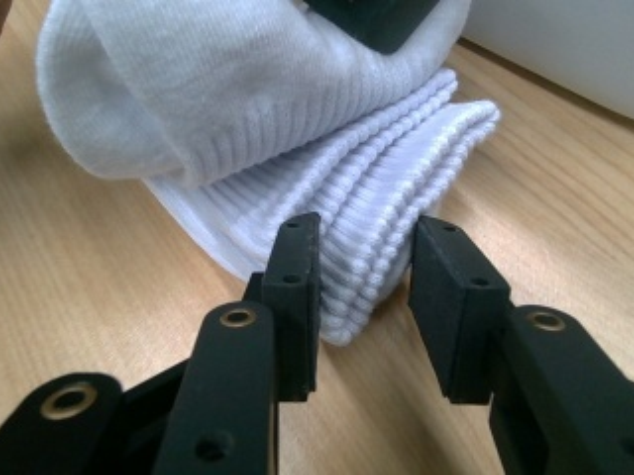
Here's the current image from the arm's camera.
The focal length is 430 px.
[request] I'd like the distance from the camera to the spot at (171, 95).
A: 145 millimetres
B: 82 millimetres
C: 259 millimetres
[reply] B
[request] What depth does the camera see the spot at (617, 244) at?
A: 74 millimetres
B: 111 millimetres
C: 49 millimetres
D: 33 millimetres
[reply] B
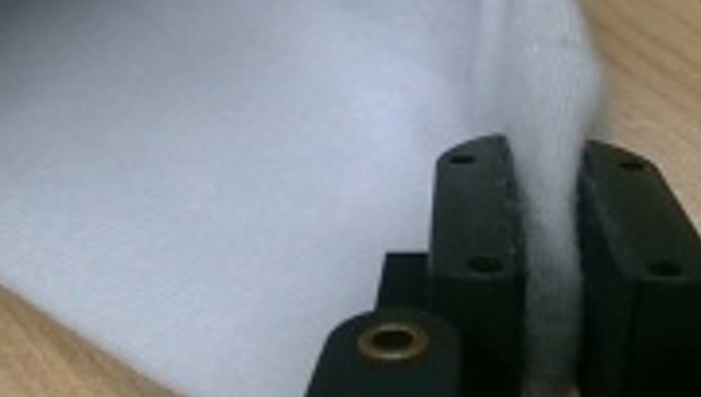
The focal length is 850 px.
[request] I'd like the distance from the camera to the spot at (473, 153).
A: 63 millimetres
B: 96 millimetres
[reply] B
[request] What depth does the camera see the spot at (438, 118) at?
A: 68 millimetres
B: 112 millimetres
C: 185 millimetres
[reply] B
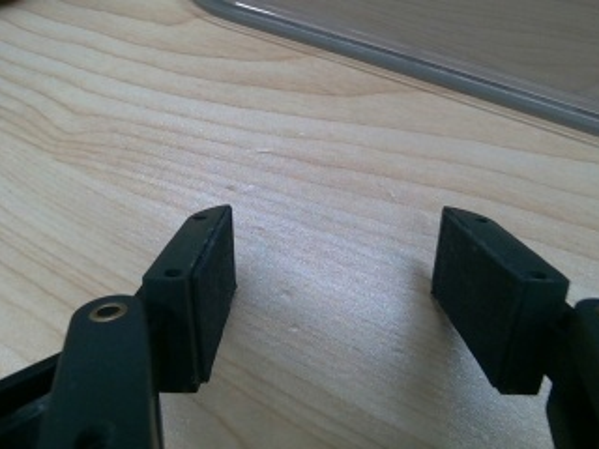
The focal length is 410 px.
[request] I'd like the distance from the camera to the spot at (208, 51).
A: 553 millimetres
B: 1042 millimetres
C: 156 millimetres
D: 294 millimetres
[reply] C
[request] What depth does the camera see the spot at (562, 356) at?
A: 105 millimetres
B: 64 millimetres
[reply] B
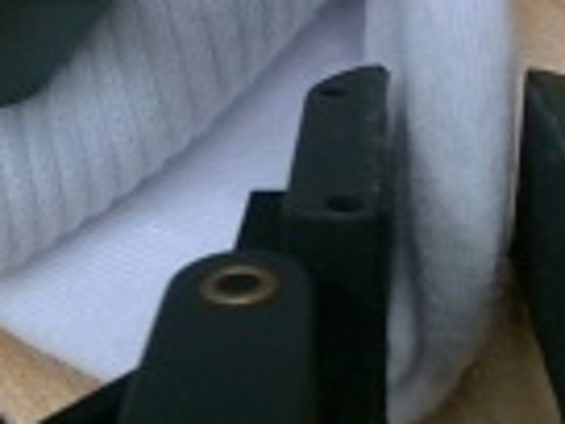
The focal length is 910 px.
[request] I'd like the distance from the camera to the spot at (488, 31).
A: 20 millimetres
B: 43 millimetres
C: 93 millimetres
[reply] C
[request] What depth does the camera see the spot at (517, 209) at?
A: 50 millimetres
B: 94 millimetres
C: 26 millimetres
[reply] B
